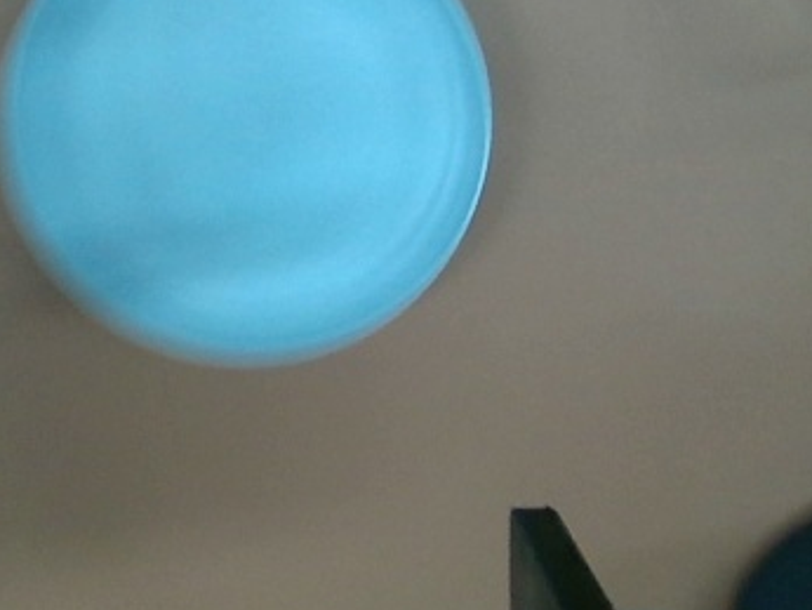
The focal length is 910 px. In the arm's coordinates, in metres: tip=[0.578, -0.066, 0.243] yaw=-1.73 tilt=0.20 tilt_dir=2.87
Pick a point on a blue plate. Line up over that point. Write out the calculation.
Blue plate: pixel (243, 109)
Where the gripper would land: (284, 157)
Error right in the image ≈ -0.017 m
Error up in the image ≈ 0.022 m
Image right, in the arm's axes = (cos(yaw), sin(yaw)) = (cos(-1.73), sin(-1.73)) = (-0.159, -0.987)
Image up, in the arm's axes = (-sin(yaw), cos(yaw)) = (0.987, -0.159)
Move = error right * image right + error up * image up = -0.017 * (-0.159, -0.987) + 0.022 * (0.987, -0.159) = (0.024, 0.013) m
Target = tip + move = (0.578, -0.066) + (0.024, 0.013) = (0.602, -0.053) m
Length of the move = sqrt(0.024^2 + 0.013^2) = 0.027 m
Lined up before moving (within 0.02 m)? 0.027 >= 0.02, so no
